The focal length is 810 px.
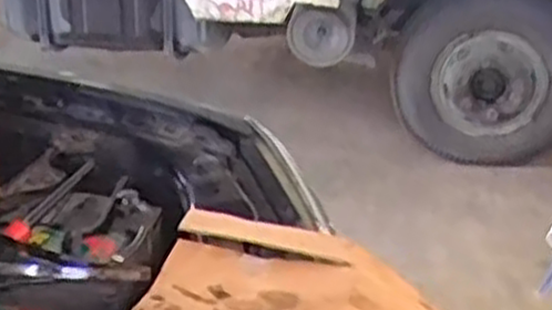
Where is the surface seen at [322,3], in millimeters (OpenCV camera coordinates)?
(164, -540, 2880)

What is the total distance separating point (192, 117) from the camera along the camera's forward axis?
42.25 inches

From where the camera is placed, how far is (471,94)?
9.364 feet

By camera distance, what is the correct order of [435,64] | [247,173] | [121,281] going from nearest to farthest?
[121,281] < [247,173] < [435,64]

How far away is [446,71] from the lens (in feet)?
9.121

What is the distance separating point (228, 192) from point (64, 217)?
0.621 feet

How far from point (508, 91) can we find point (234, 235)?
6.845ft

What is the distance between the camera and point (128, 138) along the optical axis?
1.106 metres

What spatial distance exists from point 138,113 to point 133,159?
0.235 feet

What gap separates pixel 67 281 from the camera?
797mm

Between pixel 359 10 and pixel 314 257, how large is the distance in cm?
209.4

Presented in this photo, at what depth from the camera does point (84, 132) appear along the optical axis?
112.0 centimetres

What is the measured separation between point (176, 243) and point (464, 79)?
206.2 cm

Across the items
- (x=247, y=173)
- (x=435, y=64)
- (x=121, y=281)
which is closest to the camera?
(x=121, y=281)

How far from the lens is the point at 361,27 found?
2929 mm

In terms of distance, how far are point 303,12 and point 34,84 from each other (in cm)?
192.1

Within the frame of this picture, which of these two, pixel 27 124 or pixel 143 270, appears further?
pixel 27 124

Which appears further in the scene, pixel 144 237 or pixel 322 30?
pixel 322 30

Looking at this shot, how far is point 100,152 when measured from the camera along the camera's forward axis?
44.54 inches

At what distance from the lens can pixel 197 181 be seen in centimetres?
99.9

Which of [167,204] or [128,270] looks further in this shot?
[167,204]

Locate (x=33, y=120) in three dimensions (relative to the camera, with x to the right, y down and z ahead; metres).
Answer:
(-0.335, -0.049, 1.157)

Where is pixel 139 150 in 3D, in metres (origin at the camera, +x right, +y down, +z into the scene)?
(-0.183, -0.007, 1.110)
